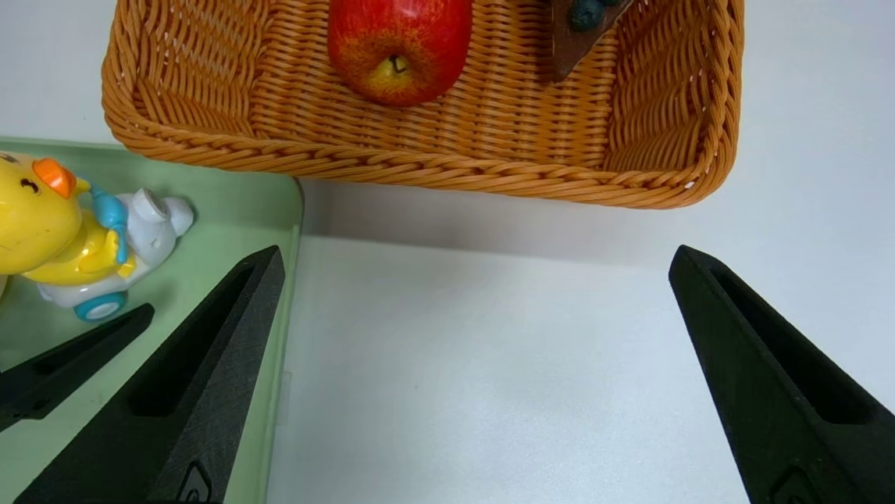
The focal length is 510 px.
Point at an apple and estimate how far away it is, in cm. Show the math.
Location: (397, 40)
Edge pixels: (329, 53), (466, 53)
Size in pixels = 466 - 329 = 137 px
True size ≈ 7.1 cm
Depth = focal length * true size / size in pixels = 510 * 7.1 / 137 = 26.4 cm
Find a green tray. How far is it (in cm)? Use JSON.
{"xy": [248, 204], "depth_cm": 31.8}
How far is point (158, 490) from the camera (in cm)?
6.3
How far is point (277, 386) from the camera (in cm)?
29.7
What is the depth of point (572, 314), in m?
0.302
